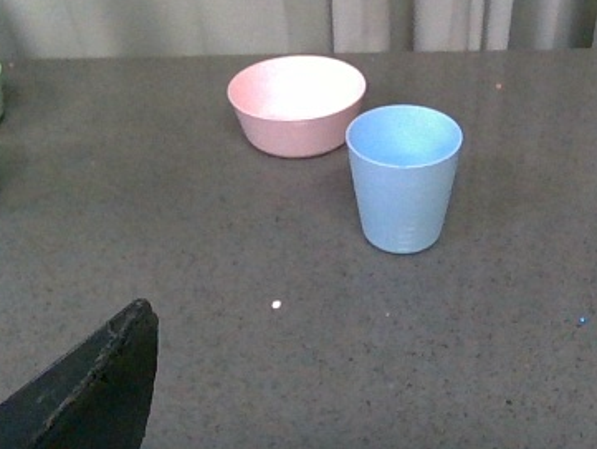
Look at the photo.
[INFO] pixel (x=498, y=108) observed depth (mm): 599
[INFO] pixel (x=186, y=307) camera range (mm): 429
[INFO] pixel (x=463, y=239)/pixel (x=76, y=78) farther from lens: pixel (x=76, y=78)
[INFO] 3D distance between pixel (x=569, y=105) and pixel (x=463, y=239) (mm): 234
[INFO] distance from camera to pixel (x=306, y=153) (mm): 550
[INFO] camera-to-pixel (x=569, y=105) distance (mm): 598
